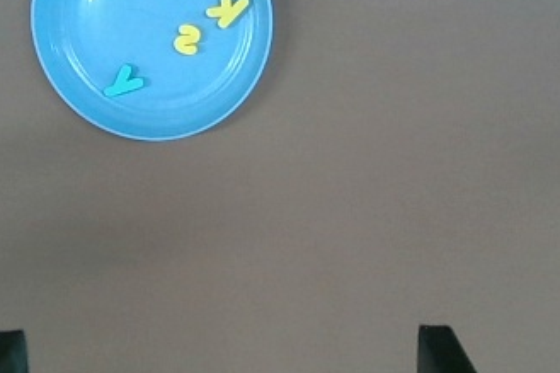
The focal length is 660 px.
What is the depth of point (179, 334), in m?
0.61
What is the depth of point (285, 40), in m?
0.57
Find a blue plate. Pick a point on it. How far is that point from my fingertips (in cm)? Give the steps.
Where the fingertips would meet: pixel (226, 340), depth ~ 16.4 cm
Blue plate: pixel (150, 2), depth ~ 55.6 cm
Ahead = object depth - fingertip depth = 55.6 - 16.4 = 39.2 cm
Right of the fingertips ~ -8.8 cm
Down from the fingertips ~ -13.7 cm
Distance = sqrt(ahead**2 + right**2 + down**2) = sqrt(39.2**2 + (-8.8)**2 + (-13.7)**2) = 42.4 cm
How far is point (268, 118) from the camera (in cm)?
57.8
